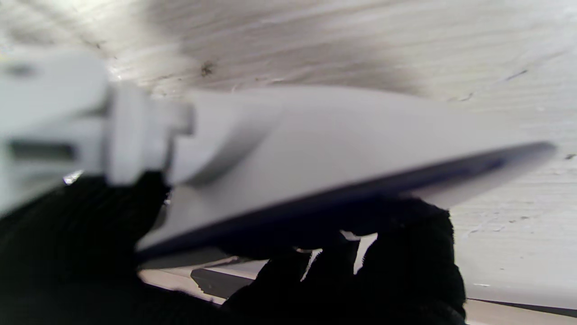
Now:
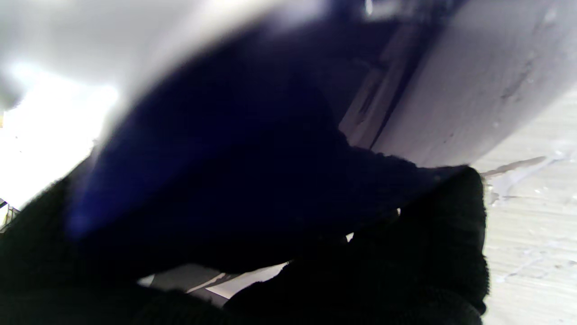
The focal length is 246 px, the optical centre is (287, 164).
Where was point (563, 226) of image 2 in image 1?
[511, 192]
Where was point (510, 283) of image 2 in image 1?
[473, 237]
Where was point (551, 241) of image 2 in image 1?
[502, 204]
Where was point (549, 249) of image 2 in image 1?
[502, 210]
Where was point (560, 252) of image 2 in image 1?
[512, 211]
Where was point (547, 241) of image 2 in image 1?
[498, 205]
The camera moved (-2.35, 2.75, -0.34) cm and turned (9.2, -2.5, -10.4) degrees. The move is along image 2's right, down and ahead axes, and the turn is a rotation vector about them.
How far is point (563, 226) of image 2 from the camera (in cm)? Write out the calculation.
In image 1: (511, 192)
Lens distortion: too large to triangulate
Depth by eye ~ 13.3 cm
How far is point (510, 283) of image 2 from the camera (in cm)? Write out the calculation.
In image 1: (473, 237)
Lens distortion: small
With the camera's turn undone = (473, 237) rotated by (-9.2, 2.5, 10.4) degrees = (484, 324)
Parallax in y = 324 - 283 = 41 px
Pixels from centre = 324 - 164 = 160 px
Depth = (focal length * move down - pixels from centre * move ahead) / parallax = (246 * 2.75 - 160 * (-0.34)) / 41 = (676.5 - (-54.4)) / 41 = 730.9 / 41 = 17.8 cm
